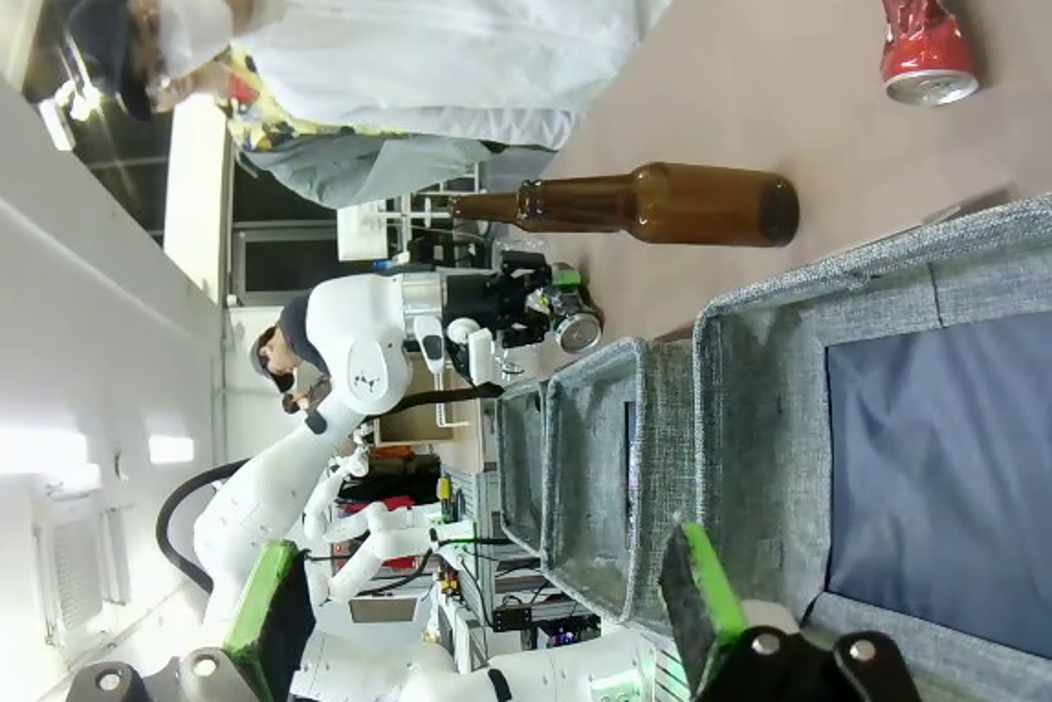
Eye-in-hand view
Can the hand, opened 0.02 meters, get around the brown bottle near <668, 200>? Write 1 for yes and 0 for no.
0
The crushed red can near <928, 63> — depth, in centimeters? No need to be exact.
About 23 centimeters from the camera.
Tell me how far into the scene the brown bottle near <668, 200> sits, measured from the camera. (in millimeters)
Roughly 399 millimeters from the viewpoint.
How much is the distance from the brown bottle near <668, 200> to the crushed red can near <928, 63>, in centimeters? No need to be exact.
About 19 centimeters apart.
